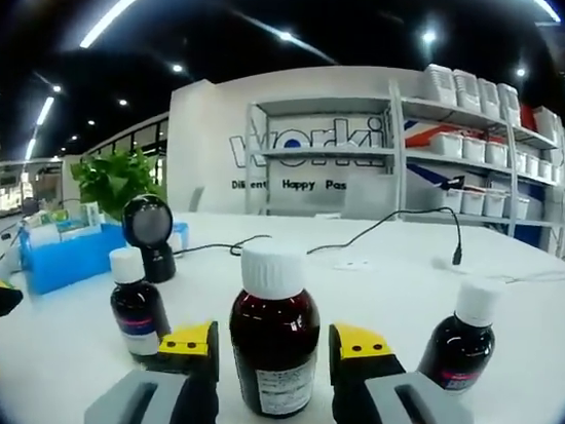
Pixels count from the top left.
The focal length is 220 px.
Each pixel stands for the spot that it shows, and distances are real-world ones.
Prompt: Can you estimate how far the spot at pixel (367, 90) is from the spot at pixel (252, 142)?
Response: 1.58 meters.

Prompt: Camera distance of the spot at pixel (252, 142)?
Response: 2.60 meters.

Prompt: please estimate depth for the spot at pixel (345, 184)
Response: 2.48 meters.

